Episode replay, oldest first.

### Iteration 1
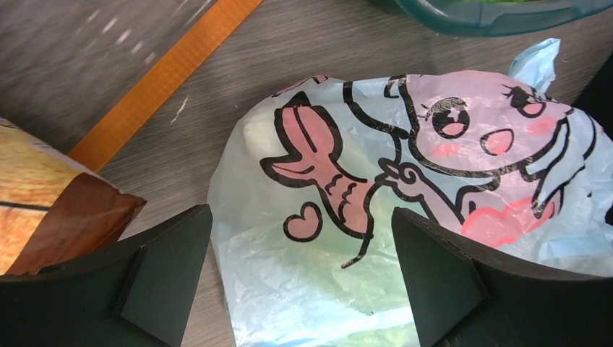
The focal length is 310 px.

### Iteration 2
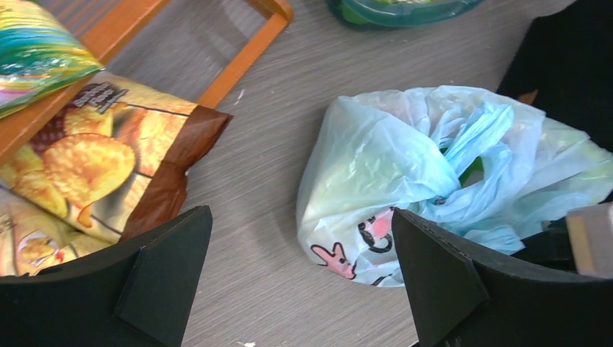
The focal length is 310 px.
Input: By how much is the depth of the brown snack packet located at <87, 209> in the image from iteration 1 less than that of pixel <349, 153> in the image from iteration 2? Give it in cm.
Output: 14.2
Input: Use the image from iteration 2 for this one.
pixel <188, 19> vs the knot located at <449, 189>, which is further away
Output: pixel <188, 19>
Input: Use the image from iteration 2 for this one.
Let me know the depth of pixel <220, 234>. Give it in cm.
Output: 36.1
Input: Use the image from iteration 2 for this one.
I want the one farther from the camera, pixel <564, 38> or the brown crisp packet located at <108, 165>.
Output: pixel <564, 38>
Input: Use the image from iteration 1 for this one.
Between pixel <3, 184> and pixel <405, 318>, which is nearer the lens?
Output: pixel <3, 184>
